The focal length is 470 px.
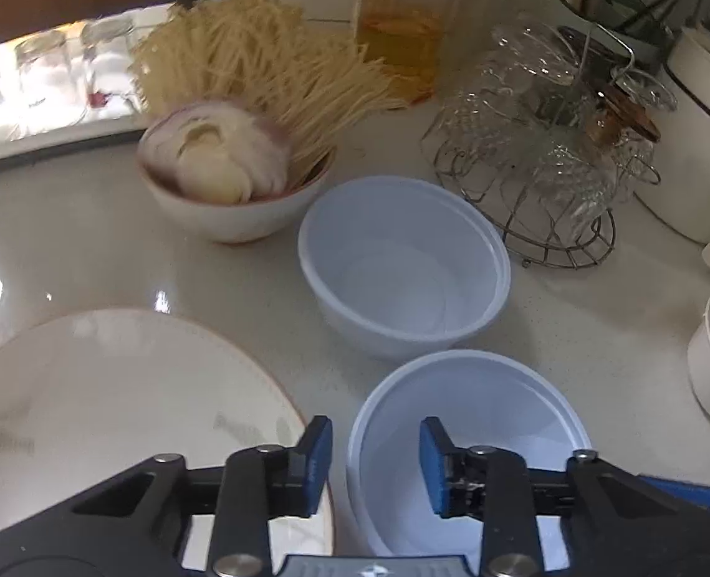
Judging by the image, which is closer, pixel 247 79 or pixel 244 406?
pixel 244 406

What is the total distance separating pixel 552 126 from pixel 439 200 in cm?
8.7

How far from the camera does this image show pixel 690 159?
13.39 inches

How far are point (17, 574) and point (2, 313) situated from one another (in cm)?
25.8

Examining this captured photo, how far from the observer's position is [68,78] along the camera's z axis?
12.78 inches

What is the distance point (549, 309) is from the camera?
0.985 feet

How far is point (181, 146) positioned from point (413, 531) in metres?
0.217

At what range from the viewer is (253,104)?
0.793 ft

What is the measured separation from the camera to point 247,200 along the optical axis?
22.8cm

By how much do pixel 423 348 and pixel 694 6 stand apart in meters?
0.570

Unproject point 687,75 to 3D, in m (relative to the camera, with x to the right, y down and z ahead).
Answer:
(0.300, -0.203, 0.316)

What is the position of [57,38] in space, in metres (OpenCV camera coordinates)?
(-0.251, -0.213, 0.291)

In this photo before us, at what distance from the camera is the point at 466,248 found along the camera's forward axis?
28.2 cm

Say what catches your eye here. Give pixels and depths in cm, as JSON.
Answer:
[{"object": "plate", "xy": [85, 402], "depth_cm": 19.1}]

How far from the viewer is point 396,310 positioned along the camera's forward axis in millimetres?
279

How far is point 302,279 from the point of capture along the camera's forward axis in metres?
0.284

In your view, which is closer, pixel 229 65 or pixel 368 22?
pixel 229 65

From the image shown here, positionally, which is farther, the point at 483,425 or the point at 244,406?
the point at 483,425
